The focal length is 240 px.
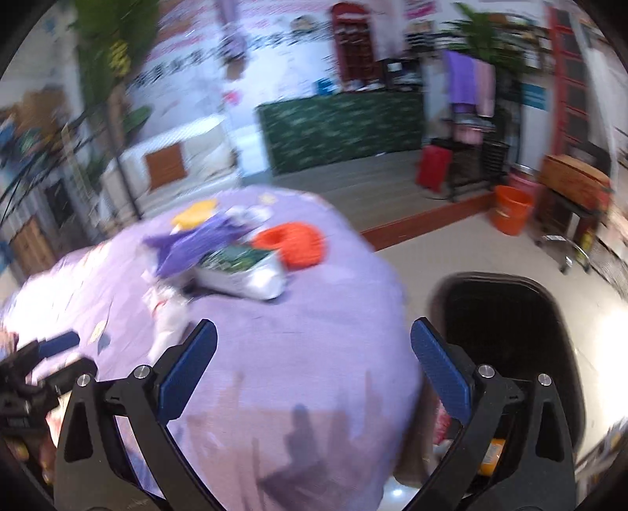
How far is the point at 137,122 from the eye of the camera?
177.5 cm

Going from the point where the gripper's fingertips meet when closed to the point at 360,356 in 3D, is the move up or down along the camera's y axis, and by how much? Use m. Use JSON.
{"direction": "down", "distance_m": 0.050}

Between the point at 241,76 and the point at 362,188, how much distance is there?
1849 mm

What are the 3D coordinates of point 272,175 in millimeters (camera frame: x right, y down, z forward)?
(-461, -838, 2430)

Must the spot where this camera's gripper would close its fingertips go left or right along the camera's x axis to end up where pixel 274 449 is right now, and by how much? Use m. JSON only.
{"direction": "left", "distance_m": 0.031}

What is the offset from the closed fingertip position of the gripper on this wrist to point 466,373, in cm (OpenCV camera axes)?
(5.1, 0.5, -6.5)

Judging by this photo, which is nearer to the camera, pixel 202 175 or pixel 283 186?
pixel 202 175

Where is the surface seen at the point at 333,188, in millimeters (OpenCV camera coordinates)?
(140, -524, 1854)

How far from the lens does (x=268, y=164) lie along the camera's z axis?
7.859 feet

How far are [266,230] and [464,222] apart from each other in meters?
1.607

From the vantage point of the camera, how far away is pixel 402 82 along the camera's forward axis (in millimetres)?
2199

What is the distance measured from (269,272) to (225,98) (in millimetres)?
2688

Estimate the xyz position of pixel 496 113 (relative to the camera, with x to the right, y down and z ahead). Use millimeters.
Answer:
(1458, -1143, 1284)

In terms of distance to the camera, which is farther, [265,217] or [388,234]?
[388,234]

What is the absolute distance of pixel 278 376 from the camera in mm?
182

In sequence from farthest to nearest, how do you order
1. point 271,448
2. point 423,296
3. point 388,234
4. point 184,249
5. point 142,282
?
1. point 388,234
2. point 423,296
3. point 142,282
4. point 184,249
5. point 271,448

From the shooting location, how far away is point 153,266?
0.260 m

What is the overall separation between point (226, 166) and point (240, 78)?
147.0cm

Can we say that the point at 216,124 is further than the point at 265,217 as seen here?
Yes

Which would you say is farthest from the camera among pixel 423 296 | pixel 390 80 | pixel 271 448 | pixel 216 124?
pixel 390 80

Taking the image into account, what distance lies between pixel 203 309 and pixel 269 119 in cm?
226.1

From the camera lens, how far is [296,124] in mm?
2120

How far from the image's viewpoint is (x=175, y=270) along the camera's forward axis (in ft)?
0.862

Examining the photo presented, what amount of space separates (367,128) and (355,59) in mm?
958

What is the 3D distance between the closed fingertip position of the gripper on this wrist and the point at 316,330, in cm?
9.4

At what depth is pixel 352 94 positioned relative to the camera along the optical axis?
2.087 m

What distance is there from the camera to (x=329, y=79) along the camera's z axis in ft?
7.442
